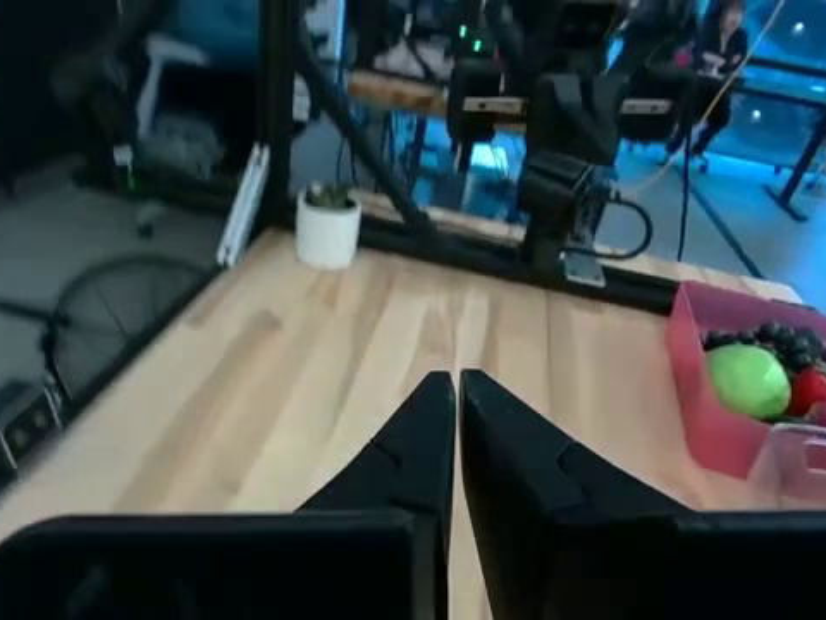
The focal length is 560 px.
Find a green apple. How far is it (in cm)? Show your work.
Location: (751, 381)
Edges: (717, 389), (785, 372)
Apparent size = √((785 − 717)² + (389 − 372)²) = 70 px
Real size ≈ 6.3 cm
Distance from the camera = focal length × real size / apparent size = 560 × 6.3 / 70 = 50.4 cm
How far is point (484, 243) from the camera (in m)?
0.770
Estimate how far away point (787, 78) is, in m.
4.120
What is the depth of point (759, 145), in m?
4.288
